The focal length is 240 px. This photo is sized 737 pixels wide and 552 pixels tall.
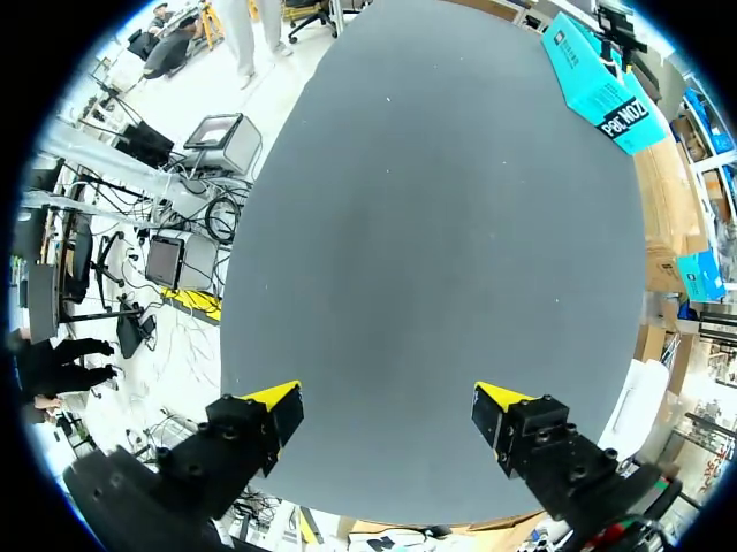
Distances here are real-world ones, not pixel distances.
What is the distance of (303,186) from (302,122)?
0.352ft

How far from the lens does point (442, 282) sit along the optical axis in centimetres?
26.3

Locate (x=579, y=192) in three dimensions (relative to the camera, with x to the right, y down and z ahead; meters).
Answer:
(0.309, -0.159, 0.263)

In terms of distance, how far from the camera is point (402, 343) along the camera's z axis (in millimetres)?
264

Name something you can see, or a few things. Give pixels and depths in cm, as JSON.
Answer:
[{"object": "table", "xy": [438, 230], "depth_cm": 26.2}]

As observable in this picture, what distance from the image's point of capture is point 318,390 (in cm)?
26.4

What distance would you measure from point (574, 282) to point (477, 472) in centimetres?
31.3

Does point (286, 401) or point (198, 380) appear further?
point (198, 380)

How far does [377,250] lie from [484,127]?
23.8cm

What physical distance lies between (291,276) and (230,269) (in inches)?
3.51

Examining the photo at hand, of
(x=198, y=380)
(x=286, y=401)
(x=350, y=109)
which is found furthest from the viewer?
(x=198, y=380)

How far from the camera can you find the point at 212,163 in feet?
2.507

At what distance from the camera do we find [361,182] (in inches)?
10.22

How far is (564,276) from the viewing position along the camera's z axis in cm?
26.5

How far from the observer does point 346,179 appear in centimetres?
25.9

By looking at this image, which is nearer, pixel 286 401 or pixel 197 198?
pixel 286 401

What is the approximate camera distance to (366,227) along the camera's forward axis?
10.27 inches

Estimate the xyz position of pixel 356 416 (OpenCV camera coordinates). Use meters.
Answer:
(-0.033, 0.151, 0.266)
